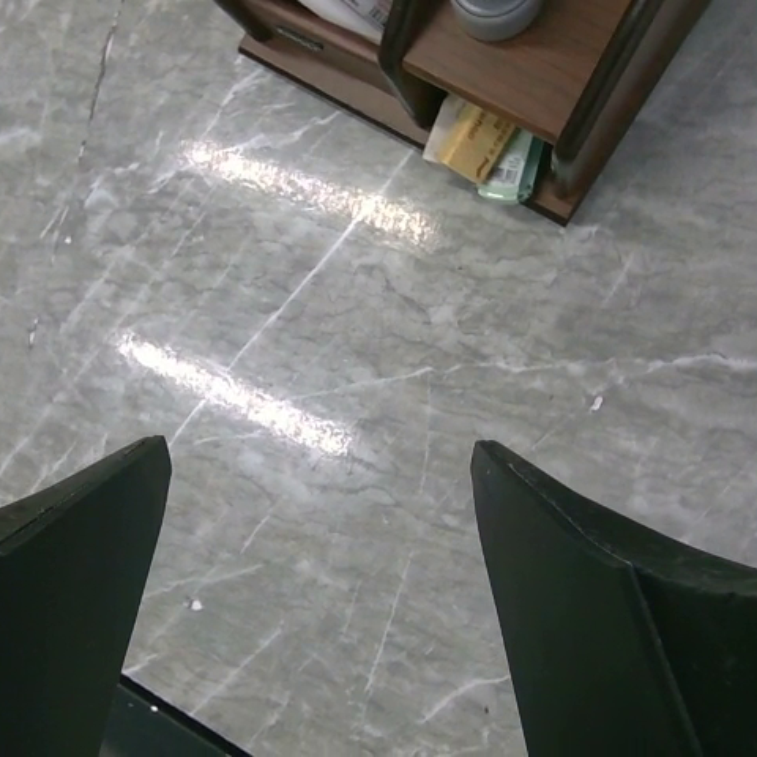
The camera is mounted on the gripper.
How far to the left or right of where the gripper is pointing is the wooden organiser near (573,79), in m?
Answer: Right by 0.087 m
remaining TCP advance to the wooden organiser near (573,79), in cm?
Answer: Around 13.7 cm
